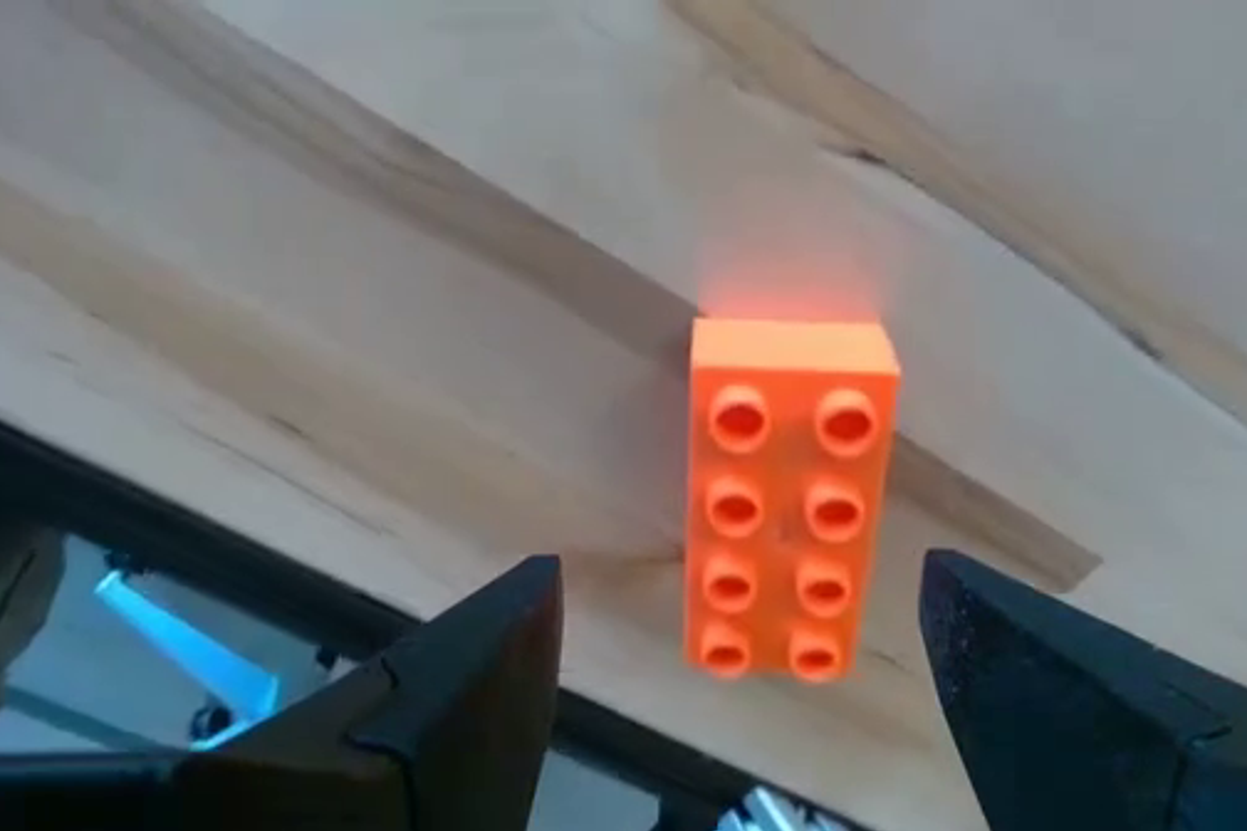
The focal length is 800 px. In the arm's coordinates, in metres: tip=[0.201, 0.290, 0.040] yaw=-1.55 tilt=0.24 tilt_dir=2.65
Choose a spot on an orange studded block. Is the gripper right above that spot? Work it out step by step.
Orange studded block: pixel (792, 379)
Spot straight below the gripper: (756, 489)
Gap right in the picture ≈ 0.004 m
Gap up in the picture ≈ 0.019 m
Picture right, in the arm's axes = (cos(yaw), sin(yaw)) = (cos(-1.55), sin(-1.55)) = (0.021, -1.000)
Picture up, in the arm's axes = (-sin(yaw), cos(yaw)) = (1.000, 0.021)
Move = gap right × picture right + gap up × picture up = 0.004 × (0.021, -1.000) + 0.019 × (1.000, 0.021) = (0.019, -0.004) m
Target = tip + move = (0.201, 0.290) + (0.019, -0.004) = (0.220, 0.286) m
Length of the move = √(0.019² + (-0.004)²) = 0.019 m
Lined up (within 0.02 m)? 0.019 < 0.02, so yes
